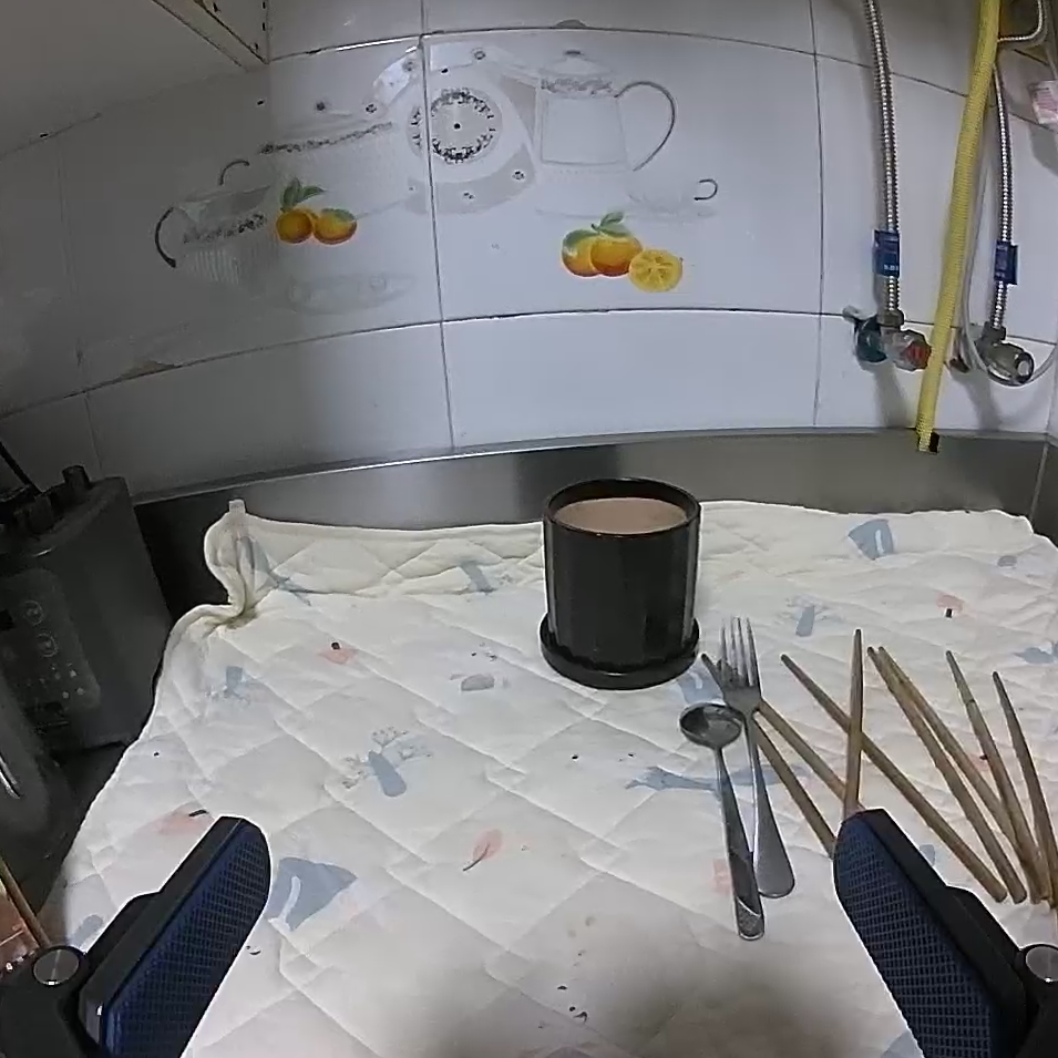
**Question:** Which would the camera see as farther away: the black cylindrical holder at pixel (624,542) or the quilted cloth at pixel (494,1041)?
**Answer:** the black cylindrical holder

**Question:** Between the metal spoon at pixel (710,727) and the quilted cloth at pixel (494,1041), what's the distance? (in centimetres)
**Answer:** 23 cm

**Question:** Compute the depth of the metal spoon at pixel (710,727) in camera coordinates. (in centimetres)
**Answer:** 41 cm

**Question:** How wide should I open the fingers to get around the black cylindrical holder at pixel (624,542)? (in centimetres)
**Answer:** 10 cm

